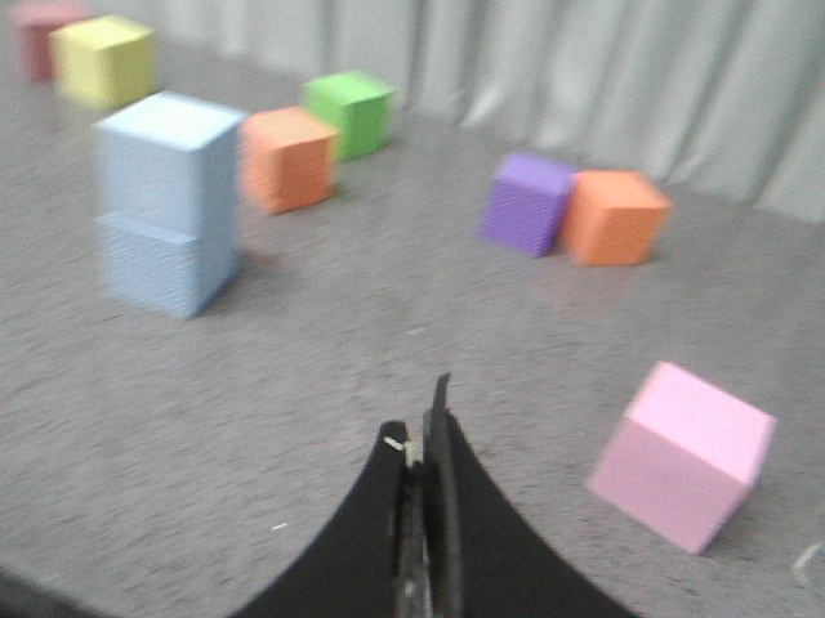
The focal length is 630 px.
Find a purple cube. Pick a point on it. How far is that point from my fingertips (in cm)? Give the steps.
Where the fingertips would meet: pixel (424, 468), depth: about 11.7 cm
Purple cube: pixel (531, 187), depth: about 52.5 cm
Ahead = object depth - fingertip depth = 52.5 - 11.7 = 40.8 cm
Right of the fingertips: about 9.9 cm
Down from the fingertips: about -12.0 cm
Distance = sqrt(ahead^2 + right^2 + down^2) = sqrt(40.8^2 + 9.9^2 + (-12.0)^2) = 43.7 cm
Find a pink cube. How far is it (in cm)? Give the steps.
Location: (683, 457)
Edge pixels: (646, 525), (722, 391)
Span in pixels = sqrt((722 - 646)^2 + (525 - 391)^2) = 154 px
Real span: about 8.3 cm
Distance = focal length * real span / span in pixels = 630 * 8.3 / 154 = 34.0 cm
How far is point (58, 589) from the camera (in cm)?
26.9
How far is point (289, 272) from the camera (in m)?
0.476
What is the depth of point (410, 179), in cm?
63.5
